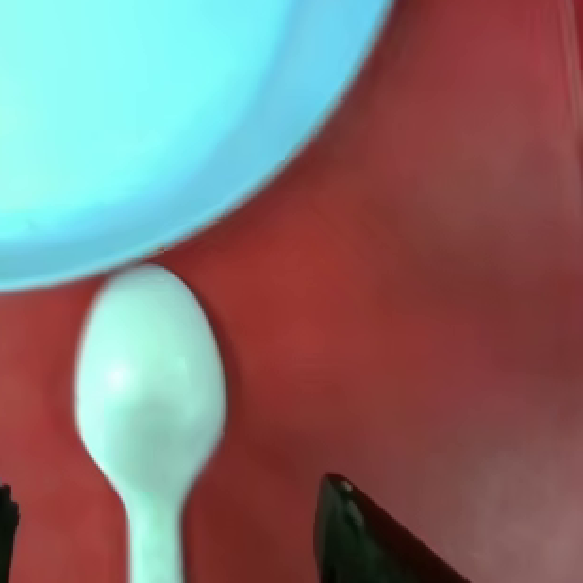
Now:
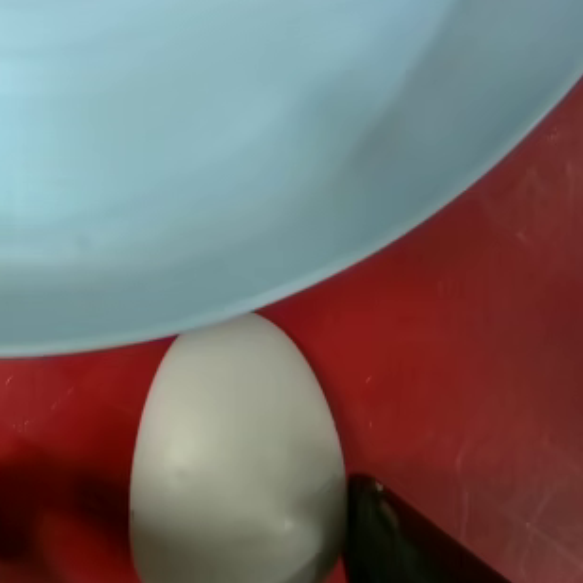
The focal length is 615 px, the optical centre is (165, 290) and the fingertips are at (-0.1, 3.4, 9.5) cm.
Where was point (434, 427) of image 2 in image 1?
[283, 335]
